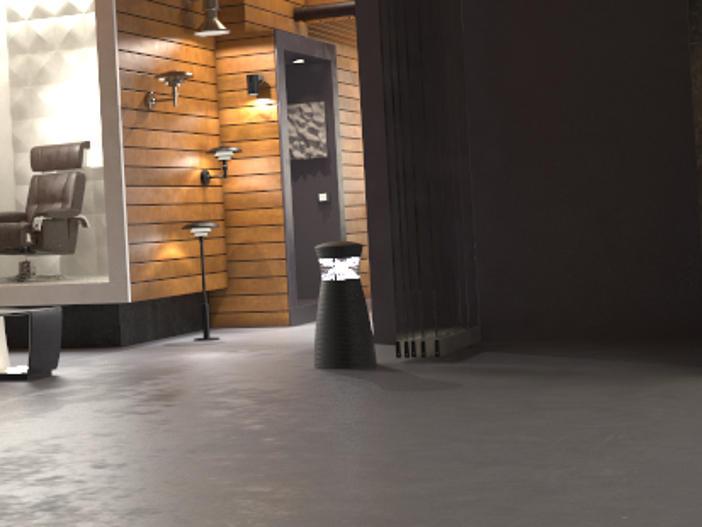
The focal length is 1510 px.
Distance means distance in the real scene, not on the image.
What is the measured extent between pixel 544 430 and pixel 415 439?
49cm

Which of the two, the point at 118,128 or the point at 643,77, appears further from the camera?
the point at 118,128

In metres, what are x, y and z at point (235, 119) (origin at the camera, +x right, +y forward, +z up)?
(-0.91, 11.76, 1.13)

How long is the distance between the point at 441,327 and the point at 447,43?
1712 mm

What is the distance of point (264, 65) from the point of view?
459 inches

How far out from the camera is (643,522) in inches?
158

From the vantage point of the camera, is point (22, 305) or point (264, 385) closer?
point (264, 385)

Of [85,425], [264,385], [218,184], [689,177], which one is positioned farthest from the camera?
[218,184]

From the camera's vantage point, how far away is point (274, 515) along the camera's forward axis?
4264 millimetres

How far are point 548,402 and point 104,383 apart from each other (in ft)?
8.74

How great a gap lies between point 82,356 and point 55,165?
240cm

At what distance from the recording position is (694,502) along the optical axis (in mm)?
4254

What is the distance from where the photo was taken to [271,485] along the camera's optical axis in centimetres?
475

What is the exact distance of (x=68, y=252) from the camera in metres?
11.5

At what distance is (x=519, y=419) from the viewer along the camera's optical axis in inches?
238

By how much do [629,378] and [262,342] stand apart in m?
3.61

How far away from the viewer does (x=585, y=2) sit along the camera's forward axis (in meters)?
9.29

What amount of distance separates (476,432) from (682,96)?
13.4 feet

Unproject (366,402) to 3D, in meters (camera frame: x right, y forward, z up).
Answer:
(0.06, 6.78, -0.62)

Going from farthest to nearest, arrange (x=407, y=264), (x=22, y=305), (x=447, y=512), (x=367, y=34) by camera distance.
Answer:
(x=22, y=305) > (x=367, y=34) > (x=407, y=264) > (x=447, y=512)

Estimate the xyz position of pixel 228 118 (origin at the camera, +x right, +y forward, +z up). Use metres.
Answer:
(-0.96, 11.78, 1.14)

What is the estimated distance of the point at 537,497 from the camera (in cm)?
441

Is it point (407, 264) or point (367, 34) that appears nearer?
point (407, 264)
